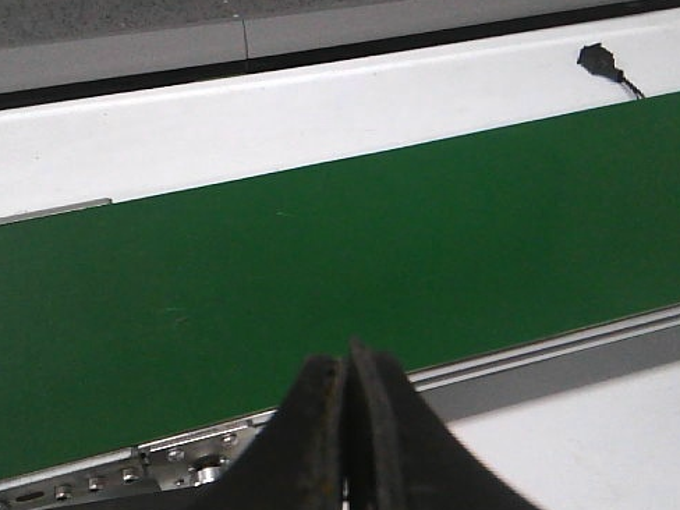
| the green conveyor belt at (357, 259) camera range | 369 mm. |
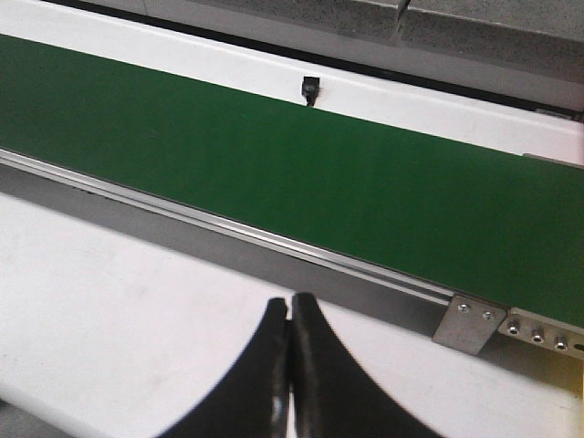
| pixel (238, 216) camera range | 333 mm. |
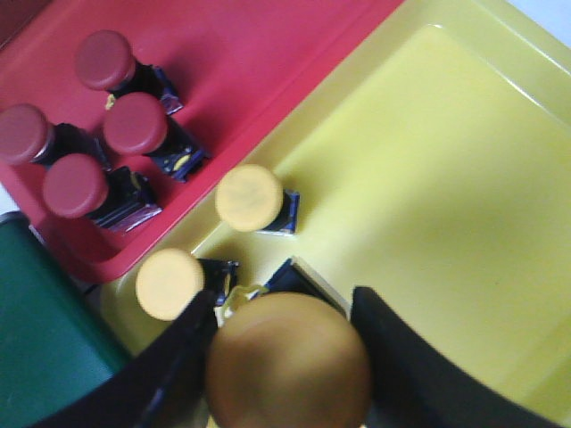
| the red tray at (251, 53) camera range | 342 mm. |
